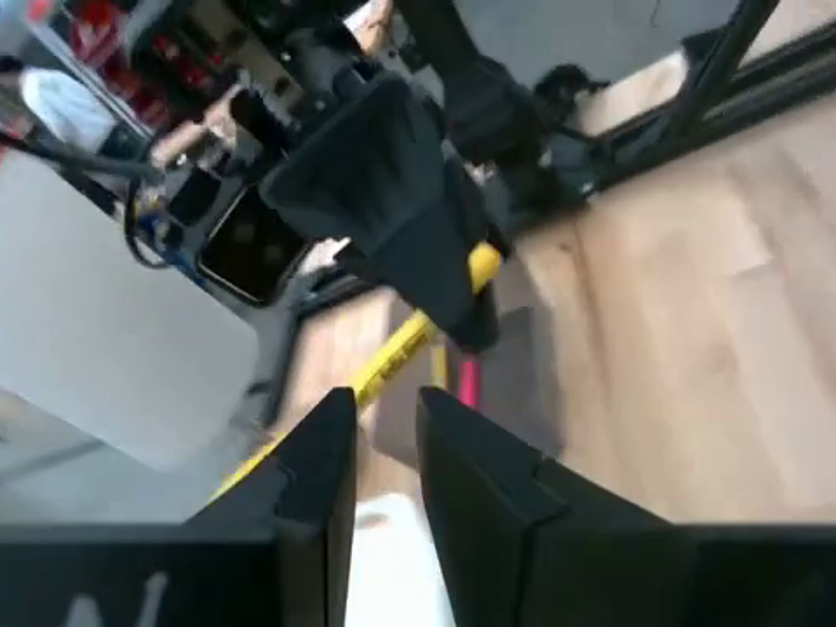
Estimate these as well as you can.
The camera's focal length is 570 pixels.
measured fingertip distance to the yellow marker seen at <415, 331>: 6.7 cm.
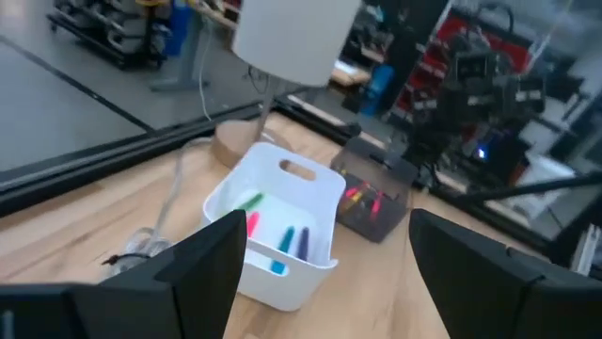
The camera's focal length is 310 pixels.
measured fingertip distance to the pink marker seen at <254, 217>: 31.2 cm.
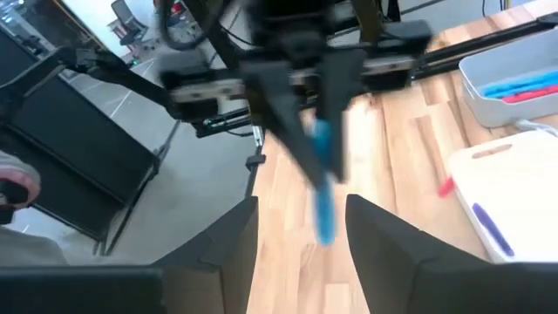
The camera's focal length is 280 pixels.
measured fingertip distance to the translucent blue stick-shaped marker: 7.5 cm.
